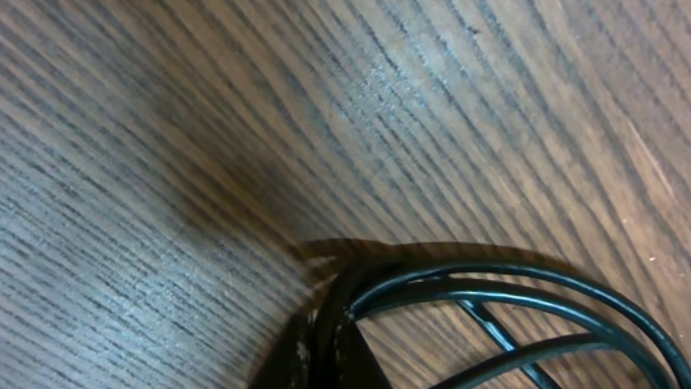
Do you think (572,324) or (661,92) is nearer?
(661,92)

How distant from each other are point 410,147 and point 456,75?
0.064 feet

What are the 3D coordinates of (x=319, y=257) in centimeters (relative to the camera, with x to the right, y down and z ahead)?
(-0.7, 1.6, 10.9)

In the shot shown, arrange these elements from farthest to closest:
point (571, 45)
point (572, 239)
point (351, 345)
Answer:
point (572, 239)
point (571, 45)
point (351, 345)

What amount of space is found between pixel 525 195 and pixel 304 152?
6.1 cm

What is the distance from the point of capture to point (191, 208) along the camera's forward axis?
9.8 cm

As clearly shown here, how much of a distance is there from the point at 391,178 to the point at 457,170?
17 mm

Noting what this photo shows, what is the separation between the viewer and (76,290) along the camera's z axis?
0.326 feet

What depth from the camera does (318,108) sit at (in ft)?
0.315

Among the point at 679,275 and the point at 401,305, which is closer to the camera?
the point at 401,305

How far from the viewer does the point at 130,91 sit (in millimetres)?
87

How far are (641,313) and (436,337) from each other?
0.067 metres

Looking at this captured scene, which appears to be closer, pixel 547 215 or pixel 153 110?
pixel 153 110

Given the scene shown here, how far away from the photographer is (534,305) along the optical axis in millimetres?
124

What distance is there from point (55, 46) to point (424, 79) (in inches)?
3.07

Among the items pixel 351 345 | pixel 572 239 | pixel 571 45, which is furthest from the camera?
pixel 572 239

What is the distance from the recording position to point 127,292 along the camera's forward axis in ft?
0.336

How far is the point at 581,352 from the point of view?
0.458 ft

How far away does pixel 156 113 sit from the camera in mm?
89

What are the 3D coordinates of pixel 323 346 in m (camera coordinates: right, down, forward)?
(-0.004, 0.031, 0.087)

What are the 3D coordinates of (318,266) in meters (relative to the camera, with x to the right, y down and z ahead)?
(-0.007, 0.018, 0.110)

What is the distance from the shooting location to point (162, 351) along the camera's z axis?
11.0 centimetres

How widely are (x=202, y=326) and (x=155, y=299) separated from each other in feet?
0.047
